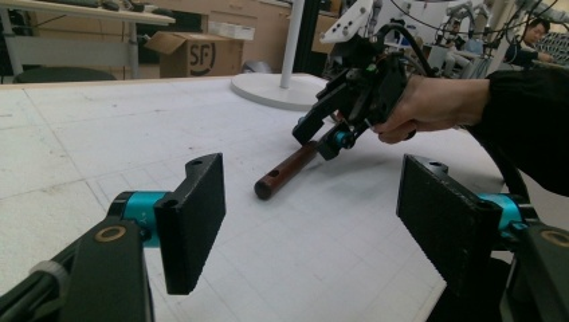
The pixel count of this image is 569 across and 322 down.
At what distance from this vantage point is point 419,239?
0.095 m

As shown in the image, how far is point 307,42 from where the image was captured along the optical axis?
1.803m

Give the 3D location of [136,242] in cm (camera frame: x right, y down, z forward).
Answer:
(-3.2, 1.7, 6.2)

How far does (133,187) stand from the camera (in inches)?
9.72

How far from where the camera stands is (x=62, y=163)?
260 mm

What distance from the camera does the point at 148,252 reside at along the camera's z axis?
0.189 metres

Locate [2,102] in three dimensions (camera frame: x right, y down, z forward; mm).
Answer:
(-335, -69, 343)

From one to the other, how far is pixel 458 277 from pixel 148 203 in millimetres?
84

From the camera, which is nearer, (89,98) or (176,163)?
(176,163)

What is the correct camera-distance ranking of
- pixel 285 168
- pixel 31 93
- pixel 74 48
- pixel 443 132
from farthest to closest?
pixel 74 48
pixel 443 132
pixel 31 93
pixel 285 168

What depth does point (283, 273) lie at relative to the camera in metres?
0.194

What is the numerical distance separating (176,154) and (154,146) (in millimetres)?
27

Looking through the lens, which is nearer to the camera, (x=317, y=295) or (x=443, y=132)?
(x=317, y=295)

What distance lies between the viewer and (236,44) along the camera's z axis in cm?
202.2

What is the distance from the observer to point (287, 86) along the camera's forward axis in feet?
1.914

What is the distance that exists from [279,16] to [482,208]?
3.120 meters

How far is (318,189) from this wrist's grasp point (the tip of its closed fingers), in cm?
18.2

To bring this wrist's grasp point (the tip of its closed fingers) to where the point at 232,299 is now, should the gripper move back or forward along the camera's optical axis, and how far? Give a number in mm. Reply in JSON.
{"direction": "forward", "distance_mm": 57}

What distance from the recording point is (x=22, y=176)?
234mm

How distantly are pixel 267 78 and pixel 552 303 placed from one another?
61.8 centimetres

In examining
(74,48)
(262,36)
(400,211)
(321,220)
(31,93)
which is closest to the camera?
(400,211)

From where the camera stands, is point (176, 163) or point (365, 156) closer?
point (176, 163)

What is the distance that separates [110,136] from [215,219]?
0.921 feet

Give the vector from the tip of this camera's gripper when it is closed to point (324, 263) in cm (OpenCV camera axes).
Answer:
(1.8, 6.6, 9.4)

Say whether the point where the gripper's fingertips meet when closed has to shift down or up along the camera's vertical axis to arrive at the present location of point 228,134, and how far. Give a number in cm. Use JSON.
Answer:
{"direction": "up", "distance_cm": 4.1}

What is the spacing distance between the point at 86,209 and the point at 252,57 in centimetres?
284.0

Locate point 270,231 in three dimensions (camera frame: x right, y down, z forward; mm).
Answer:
(-11, 55, 228)
